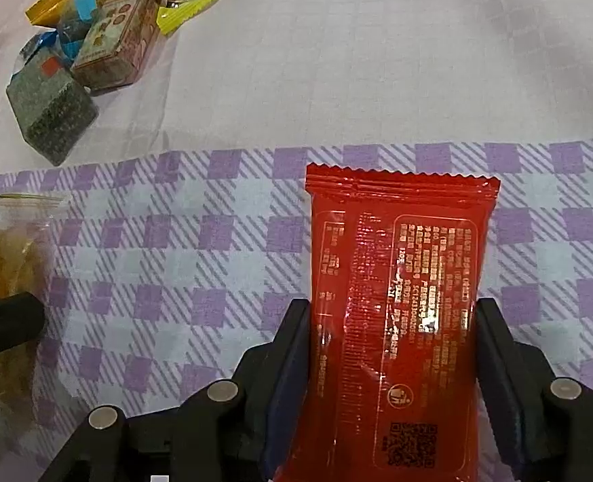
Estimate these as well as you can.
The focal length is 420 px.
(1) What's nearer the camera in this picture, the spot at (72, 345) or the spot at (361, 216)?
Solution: spot at (361, 216)
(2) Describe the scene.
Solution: A shiny red packet with pale printing sits between black gripper fingers over a purple-and-white checked cloth. Several small packaged items are clustered on a plain pale surface at the top left. Part of a clear bag with yellowish contents shows at the left edge, partly behind another black gripper part.
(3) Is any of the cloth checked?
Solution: Yes, it is.
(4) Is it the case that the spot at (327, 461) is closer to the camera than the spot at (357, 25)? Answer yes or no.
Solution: yes
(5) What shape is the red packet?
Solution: Rectangular, with crimped top edge
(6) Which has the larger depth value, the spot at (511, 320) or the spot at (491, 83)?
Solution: spot at (491, 83)
